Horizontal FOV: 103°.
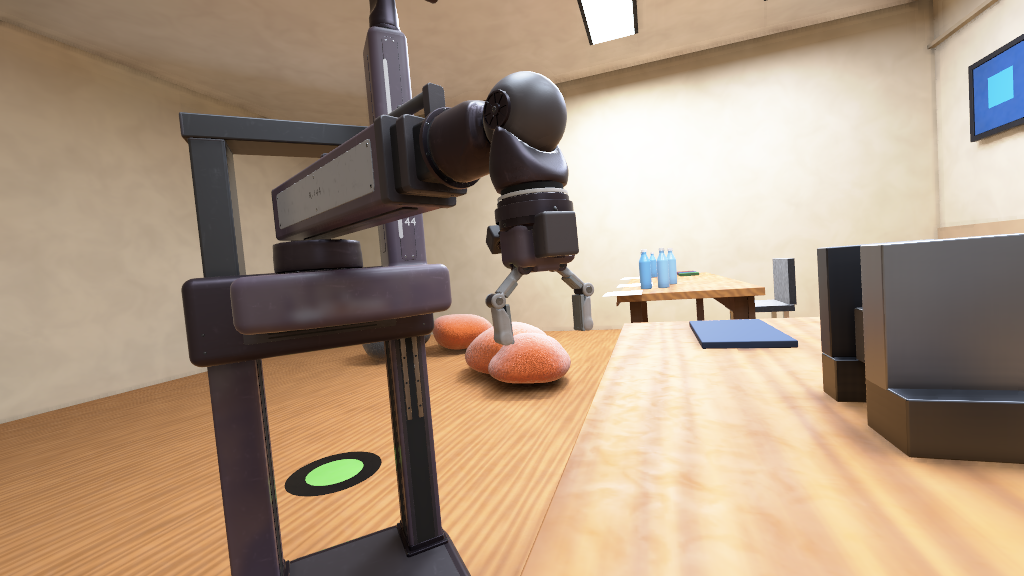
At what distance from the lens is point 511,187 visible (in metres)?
0.341

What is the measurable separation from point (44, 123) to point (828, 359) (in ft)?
19.180

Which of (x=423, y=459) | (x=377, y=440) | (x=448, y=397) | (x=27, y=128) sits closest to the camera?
(x=423, y=459)

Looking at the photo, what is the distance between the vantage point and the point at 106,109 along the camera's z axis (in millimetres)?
4136

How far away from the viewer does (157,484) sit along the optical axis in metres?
2.031

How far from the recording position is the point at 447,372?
3.868 m

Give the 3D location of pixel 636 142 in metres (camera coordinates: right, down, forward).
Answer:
(1.614, -1.886, 5.284)

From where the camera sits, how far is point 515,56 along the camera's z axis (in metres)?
4.767

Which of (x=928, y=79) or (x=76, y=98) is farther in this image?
(x=928, y=79)

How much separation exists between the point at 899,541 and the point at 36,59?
19.993 ft

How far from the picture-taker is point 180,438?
266.1cm

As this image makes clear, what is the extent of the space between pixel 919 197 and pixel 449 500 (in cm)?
570.4

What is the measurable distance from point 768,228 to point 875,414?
5311 mm

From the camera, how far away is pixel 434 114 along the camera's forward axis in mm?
411

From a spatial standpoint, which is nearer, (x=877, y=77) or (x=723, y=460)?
(x=723, y=460)

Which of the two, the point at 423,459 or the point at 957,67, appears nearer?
the point at 423,459

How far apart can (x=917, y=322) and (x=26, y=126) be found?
583.3cm

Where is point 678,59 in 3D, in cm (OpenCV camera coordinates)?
(206.7, -283.6, 506.0)

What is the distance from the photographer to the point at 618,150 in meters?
5.362

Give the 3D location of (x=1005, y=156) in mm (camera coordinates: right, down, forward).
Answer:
(4261, -1136, 3521)

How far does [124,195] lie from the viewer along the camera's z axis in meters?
4.234

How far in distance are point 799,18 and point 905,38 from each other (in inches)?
43.24

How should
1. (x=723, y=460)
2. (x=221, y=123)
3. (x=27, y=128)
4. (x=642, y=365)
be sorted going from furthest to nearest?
1. (x=27, y=128)
2. (x=221, y=123)
3. (x=642, y=365)
4. (x=723, y=460)
